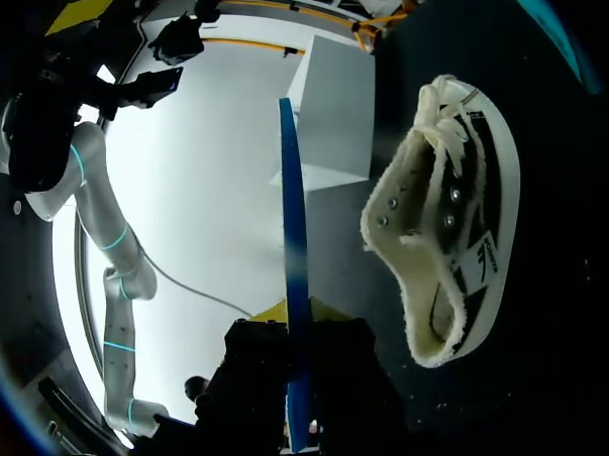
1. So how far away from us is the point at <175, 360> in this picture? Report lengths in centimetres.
133.1
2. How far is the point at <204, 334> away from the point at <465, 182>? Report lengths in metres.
1.833
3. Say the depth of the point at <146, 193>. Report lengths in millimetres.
1303
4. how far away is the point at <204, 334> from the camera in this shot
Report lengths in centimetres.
143.0
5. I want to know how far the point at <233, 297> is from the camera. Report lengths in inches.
59.4
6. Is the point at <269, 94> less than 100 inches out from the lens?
Yes.
